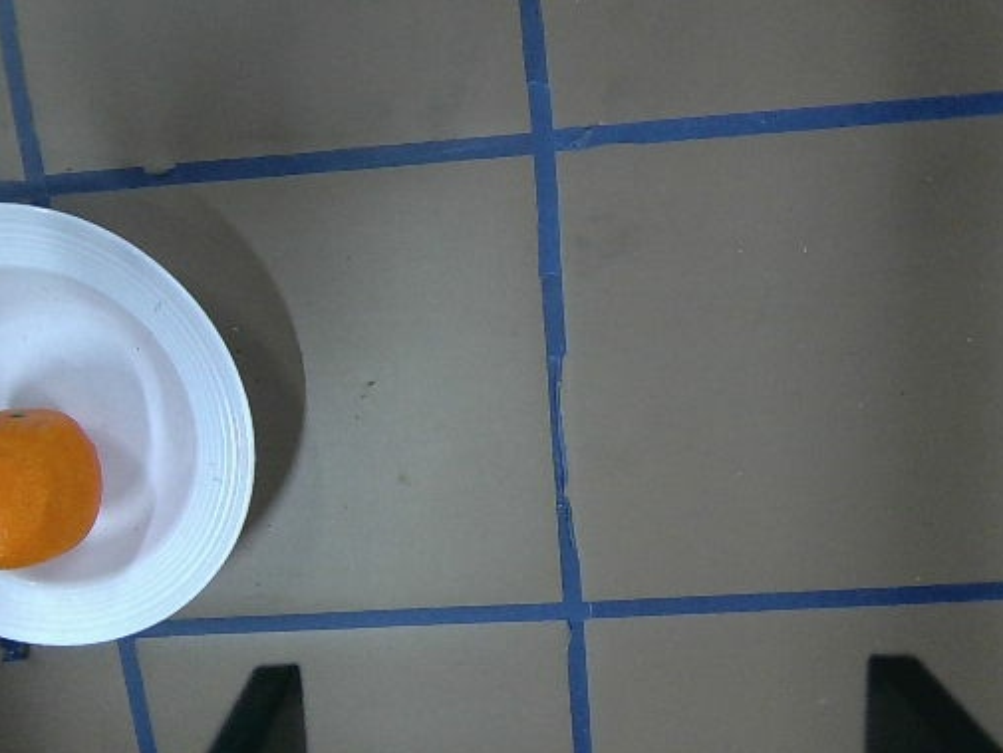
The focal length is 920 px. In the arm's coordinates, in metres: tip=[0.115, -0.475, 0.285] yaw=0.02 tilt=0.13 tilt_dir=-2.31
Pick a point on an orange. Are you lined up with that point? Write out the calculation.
Orange: at (14, 481)
Spot straight below the gripper: (591, 354)
Gap right in the picture ~ -0.257 m
Gap up in the picture ~ -0.044 m
Picture right, in the arm's axes = (cos(yaw), sin(yaw)) = (cos(0.02), sin(0.02)) = (1.000, 0.020)
Picture up, in the arm's axes = (-sin(yaw), cos(yaw)) = (-0.020, 1.000)
Move = gap right * picture right + gap up * picture up = -0.257 * (1.000, 0.020) + (-0.044) * (-0.020, 1.000) = (-0.256, -0.049) m
Goal = tip + move = (0.115, -0.475) + (-0.256, -0.049) = (-0.141, -0.524) m
Distance to move = sqrt((-0.256)**2 + (-0.049)**2) = 0.261 m
Lined up (within 0.02 m)? 0.261 >= 0.02, so no
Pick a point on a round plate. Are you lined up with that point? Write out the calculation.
Round plate: at (4, 306)
Spot straight below the gripper: (591, 354)
Gap right in the picture ~ -0.284 m
Gap up in the picture ~ 0.028 m
Picture right, in the arm's axes = (cos(yaw), sin(yaw)) = (cos(0.02), sin(0.02)) = (1.000, 0.020)
Picture up, in the arm's axes = (-sin(yaw), cos(yaw)) = (-0.020, 1.000)
Move = gap right * picture right + gap up * picture up = -0.284 * (1.000, 0.020) + 0.028 * (-0.020, 1.000) = (-0.285, 0.022) m
Goal = tip + move = (0.115, -0.475) + (-0.285, 0.022) = (-0.170, -0.453) m
Distance to move = sqrt((-0.285)**2 + 0.022**2) = 0.286 m
Lined up (within 0.02 m)? 0.286 >= 0.02, so no
